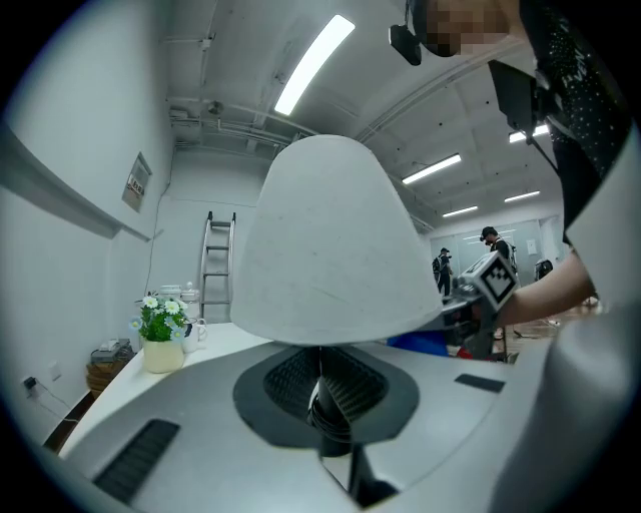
1. how far away is the spot at pixel (187, 251) from the camera in this shot
approx. 175 cm
2. Range to the spot at pixel (293, 159)?
approx. 12 cm
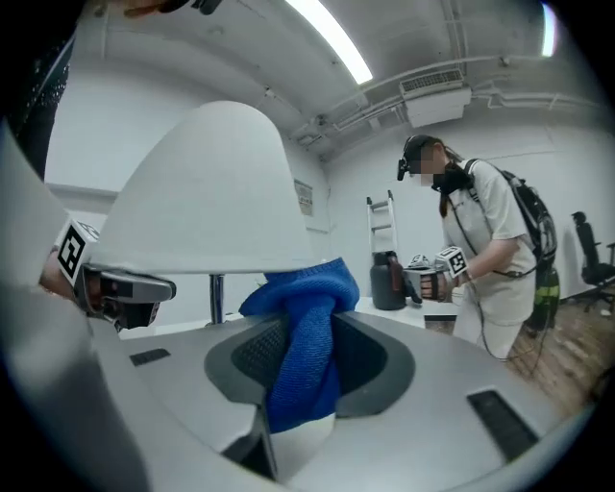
3. how far away is the spot at pixel (379, 237) from the camera in this shot
approx. 218 cm
4. Range to the spot at pixel (277, 123)?
approx. 200 cm
